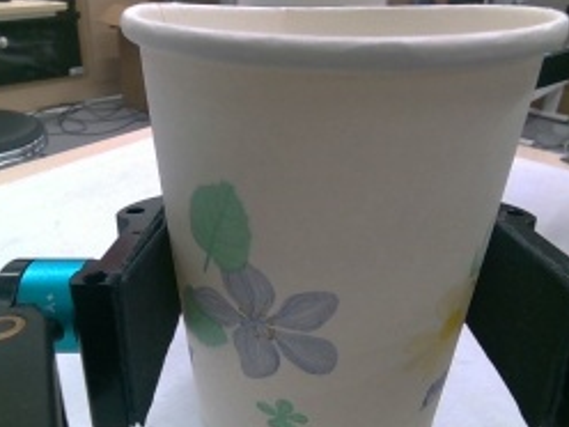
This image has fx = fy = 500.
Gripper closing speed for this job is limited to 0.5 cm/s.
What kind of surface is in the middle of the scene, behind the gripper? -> A white tabletop
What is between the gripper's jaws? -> A paper cup
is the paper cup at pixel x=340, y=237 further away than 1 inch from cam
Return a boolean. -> true
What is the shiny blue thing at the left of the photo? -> It is a blue metallic cylindrical part joined to the black gripper.
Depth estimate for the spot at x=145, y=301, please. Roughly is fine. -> 3 inches
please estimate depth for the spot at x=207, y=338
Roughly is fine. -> 3 inches
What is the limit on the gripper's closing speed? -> The gripper's closing speed is limited to 0.5 cm/s.
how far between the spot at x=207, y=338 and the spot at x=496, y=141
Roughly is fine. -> 2 inches
